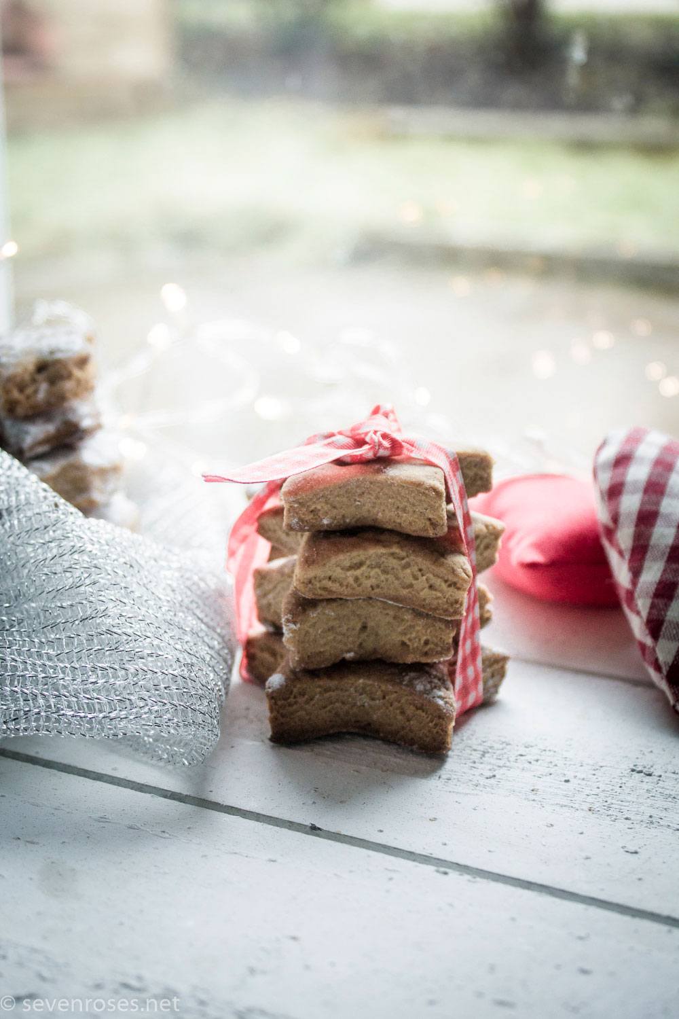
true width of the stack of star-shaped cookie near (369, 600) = 0.071 metres
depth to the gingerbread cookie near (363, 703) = 0.386 metres
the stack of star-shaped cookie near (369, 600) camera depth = 0.379 metres
